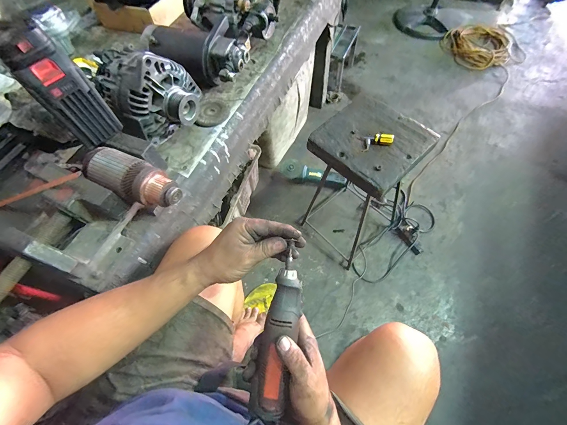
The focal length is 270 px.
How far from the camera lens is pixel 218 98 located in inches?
26.81

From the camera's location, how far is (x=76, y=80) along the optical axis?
398mm

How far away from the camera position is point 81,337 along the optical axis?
1.064 feet

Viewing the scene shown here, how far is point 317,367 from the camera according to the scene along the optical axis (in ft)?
1.17

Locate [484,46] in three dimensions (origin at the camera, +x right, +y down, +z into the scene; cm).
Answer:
(118.6, -97.8, 159.3)

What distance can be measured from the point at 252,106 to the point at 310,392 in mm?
629

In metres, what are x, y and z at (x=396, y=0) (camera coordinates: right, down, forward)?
(0.828, -1.546, 1.970)

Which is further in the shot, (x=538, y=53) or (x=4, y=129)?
(x=538, y=53)

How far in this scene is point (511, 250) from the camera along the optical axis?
3.591ft

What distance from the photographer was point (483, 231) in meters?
1.11

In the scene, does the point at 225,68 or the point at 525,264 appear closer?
the point at 225,68

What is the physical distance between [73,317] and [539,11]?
2871mm

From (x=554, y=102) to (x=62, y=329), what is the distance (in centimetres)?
211.3

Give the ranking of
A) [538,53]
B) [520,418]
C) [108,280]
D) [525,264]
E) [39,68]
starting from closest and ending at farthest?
[39,68] < [108,280] < [520,418] < [525,264] < [538,53]

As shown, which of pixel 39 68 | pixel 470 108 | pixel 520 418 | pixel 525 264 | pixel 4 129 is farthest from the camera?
pixel 470 108

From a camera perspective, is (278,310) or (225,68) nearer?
(278,310)

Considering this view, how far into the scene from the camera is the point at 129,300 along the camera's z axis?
13.92 inches

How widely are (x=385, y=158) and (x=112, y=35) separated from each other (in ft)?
3.03

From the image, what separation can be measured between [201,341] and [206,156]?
0.37 meters

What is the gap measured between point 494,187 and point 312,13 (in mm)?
1054

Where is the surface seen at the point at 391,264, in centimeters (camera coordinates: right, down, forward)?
(41.2, 19.8, 102.7)

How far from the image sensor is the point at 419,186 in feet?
3.89

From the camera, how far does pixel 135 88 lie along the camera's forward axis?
493 millimetres
